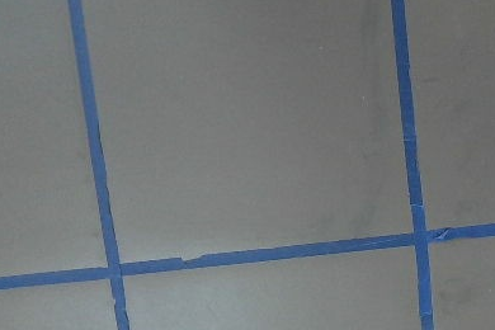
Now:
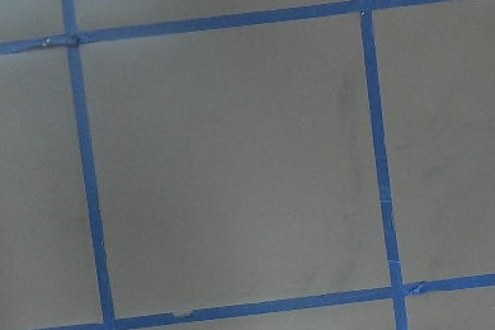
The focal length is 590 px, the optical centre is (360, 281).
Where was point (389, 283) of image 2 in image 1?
[411, 229]
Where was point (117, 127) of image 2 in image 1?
[119, 55]
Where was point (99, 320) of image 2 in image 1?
[103, 264]
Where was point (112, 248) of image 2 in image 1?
[116, 187]
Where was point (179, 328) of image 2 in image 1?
[188, 273]
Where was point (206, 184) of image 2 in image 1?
[215, 119]
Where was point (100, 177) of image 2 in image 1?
[102, 109]
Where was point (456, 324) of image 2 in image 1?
[482, 274]
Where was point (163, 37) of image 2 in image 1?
out of view
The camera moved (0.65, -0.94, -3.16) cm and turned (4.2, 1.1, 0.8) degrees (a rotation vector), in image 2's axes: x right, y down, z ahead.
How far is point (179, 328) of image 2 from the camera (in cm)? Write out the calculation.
In image 1: (188, 273)
Lens distortion: small
With the camera's turn undone = (188, 273) rotated by (-4.2, -1.1, -0.8) degrees = (176, 319)
Shift in y = 319 - 328 = -9 px, too small to triangulate
Depth by eye ≈ 49.8 cm
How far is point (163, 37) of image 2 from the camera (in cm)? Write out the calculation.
In image 1: out of view, so can't triangulate
Depth by eye ≈ 48.3 cm
